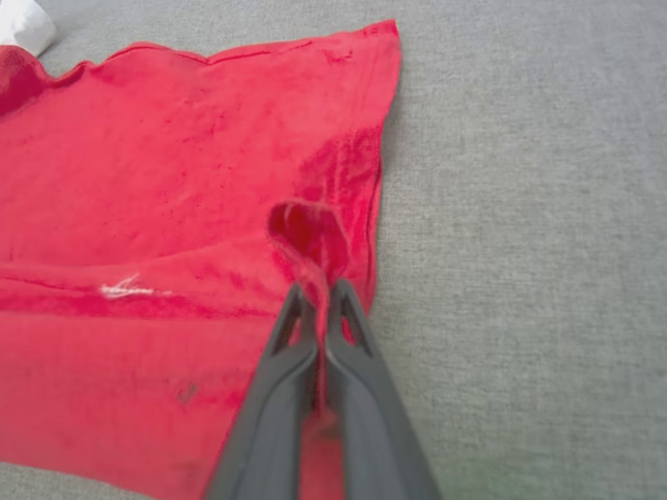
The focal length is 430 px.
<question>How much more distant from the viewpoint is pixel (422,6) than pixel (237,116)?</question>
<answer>3.3 cm</answer>
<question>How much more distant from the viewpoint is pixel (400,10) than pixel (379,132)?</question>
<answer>6.5 cm</answer>
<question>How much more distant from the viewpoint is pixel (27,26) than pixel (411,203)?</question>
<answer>10.9 cm</answer>
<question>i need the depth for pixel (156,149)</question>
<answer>21.4 cm</answer>
